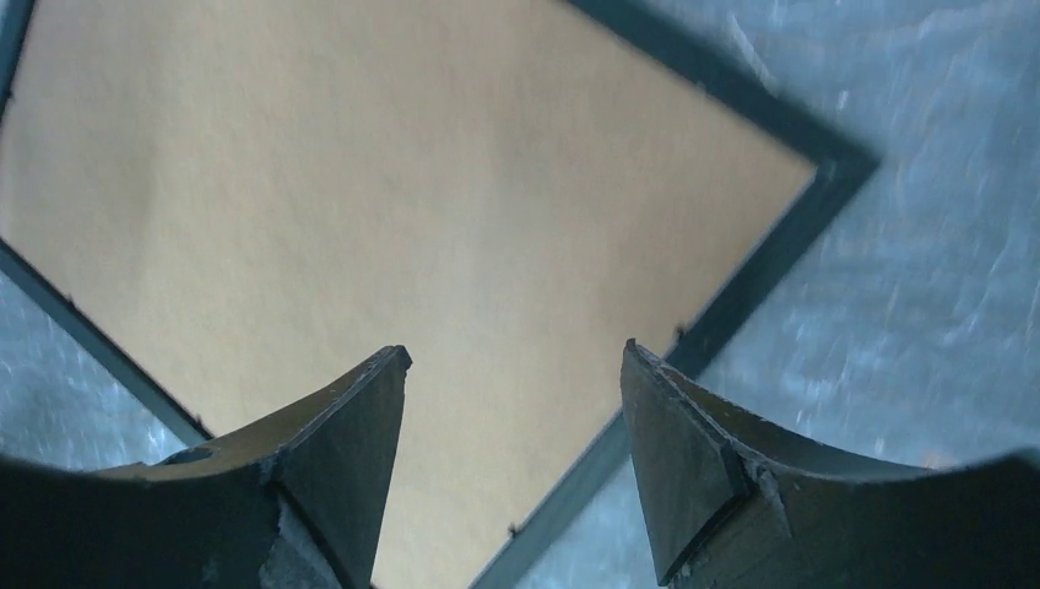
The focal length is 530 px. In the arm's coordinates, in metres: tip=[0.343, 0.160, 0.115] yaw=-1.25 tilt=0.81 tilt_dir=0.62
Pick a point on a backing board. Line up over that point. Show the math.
Backing board: pixel (405, 184)
Going straight down, the gripper lands at: (580, 305)
Offset right in the picture ~ -0.088 m
Offset up in the picture ~ 0.058 m
Picture right, in the arm's axes = (cos(yaw), sin(yaw)) = (cos(-1.25), sin(-1.25)) = (0.315, -0.949)
Picture up, in the arm's axes = (-sin(yaw), cos(yaw)) = (0.949, 0.315)
Move = offset right * picture right + offset up * picture up = -0.088 * (0.315, -0.949) + 0.058 * (0.949, 0.315) = (0.027, 0.102) m
New position = tip + move = (0.343, 0.160) + (0.027, 0.102) = (0.370, 0.262) m
Length of the move = sqrt(0.027**2 + 0.102**2) = 0.106 m
Already lined up (within 0.02 m)? 0.106 >= 0.02, so no
